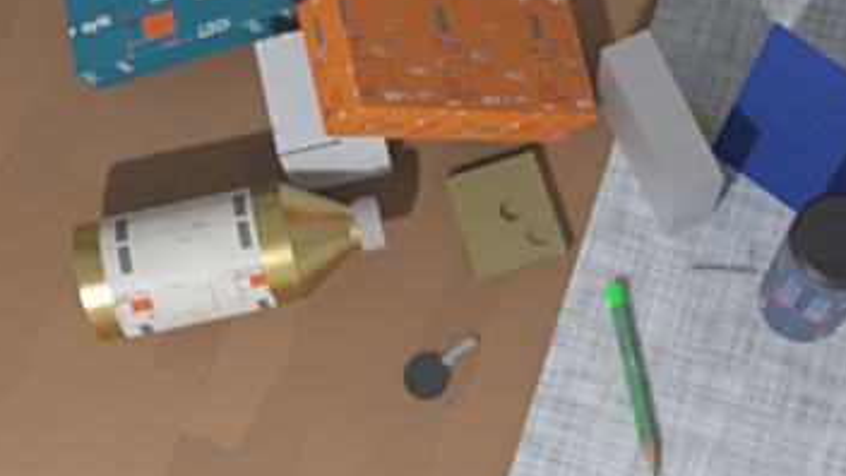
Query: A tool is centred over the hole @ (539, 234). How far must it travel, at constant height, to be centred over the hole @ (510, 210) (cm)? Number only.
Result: 2
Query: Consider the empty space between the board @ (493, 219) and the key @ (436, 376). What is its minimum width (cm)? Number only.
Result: 3
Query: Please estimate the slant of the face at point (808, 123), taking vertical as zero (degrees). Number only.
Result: 16
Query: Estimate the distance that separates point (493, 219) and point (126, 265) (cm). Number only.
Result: 21
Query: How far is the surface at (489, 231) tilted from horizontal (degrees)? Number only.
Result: 1
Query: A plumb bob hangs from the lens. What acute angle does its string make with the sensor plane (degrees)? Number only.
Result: 74
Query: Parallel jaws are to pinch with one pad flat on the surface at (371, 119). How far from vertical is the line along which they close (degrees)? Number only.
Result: 89
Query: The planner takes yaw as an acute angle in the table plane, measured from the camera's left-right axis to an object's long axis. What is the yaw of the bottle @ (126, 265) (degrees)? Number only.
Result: 12
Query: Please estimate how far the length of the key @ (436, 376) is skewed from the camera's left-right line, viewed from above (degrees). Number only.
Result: 56
